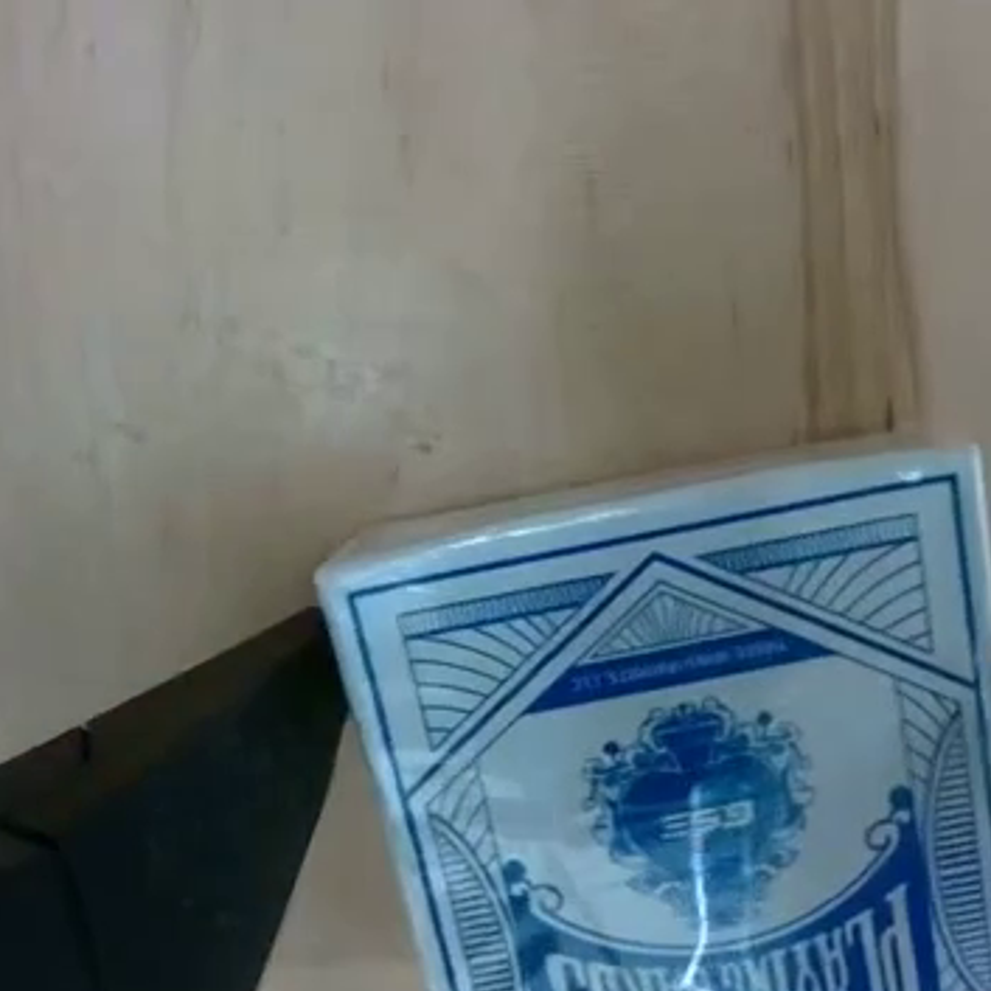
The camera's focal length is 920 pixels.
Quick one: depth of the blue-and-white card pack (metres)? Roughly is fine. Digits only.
0.09
